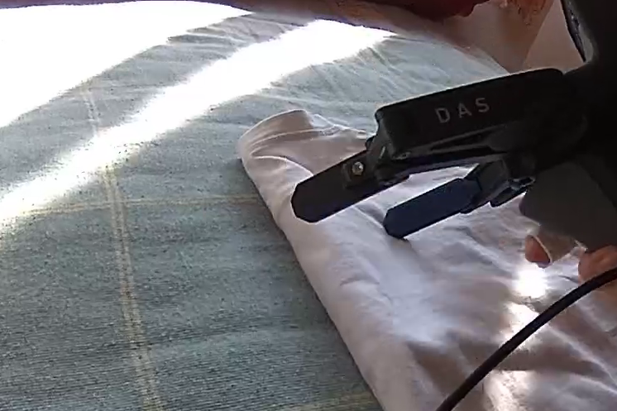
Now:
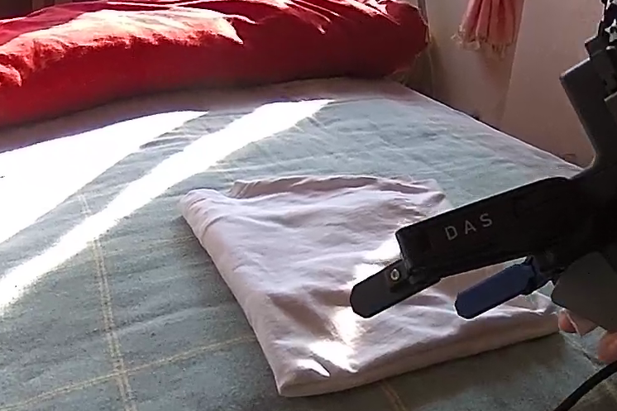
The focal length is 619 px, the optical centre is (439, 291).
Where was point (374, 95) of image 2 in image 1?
[438, 40]
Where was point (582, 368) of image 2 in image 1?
out of view
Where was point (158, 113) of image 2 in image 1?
[191, 1]
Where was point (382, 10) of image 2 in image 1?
out of view
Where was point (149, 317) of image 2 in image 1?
[201, 332]
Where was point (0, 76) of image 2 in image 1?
out of view
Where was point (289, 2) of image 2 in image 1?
out of view
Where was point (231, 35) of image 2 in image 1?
out of view
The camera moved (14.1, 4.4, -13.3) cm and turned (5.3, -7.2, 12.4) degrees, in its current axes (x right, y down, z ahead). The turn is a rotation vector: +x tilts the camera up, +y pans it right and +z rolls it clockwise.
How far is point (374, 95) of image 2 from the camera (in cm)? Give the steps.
In image 1: (438, 40)
Lens distortion: too large to triangulate
Depth ≈ 96.4 cm
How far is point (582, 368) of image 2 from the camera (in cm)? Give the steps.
In image 1: out of view, so can't triangulate
Depth ≈ 44.3 cm
